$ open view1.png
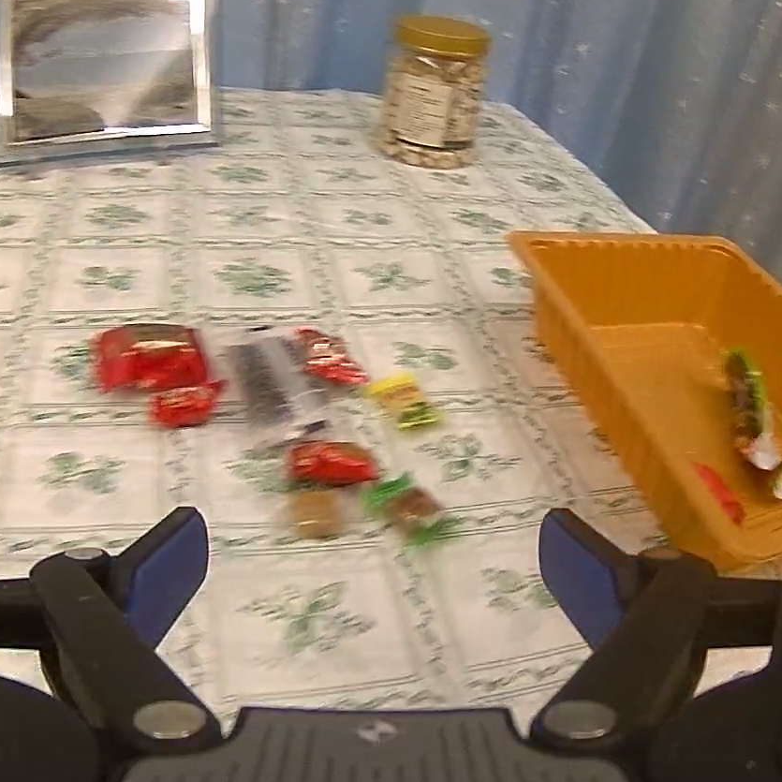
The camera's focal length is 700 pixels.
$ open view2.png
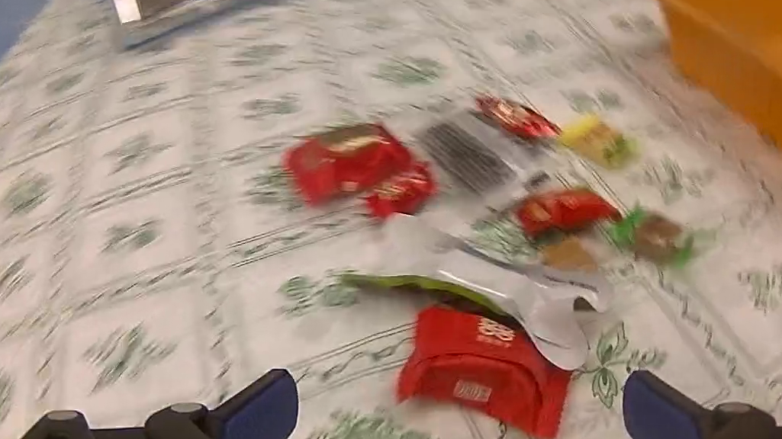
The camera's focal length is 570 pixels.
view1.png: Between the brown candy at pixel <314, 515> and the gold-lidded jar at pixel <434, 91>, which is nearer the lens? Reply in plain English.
The nearer to the camera, of the gold-lidded jar at pixel <434, 91> and the brown candy at pixel <314, 515>, is the brown candy.

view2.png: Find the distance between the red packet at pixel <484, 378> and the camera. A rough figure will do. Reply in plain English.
The z-distance from the camera to the red packet at pixel <484, 378> is 21 centimetres.

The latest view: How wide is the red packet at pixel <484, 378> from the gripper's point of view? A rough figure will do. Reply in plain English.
Measured across, the red packet at pixel <484, 378> comes to 4 centimetres.

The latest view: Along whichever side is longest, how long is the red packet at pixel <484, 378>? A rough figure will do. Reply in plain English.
The length of the red packet at pixel <484, 378> is about 6 centimetres.

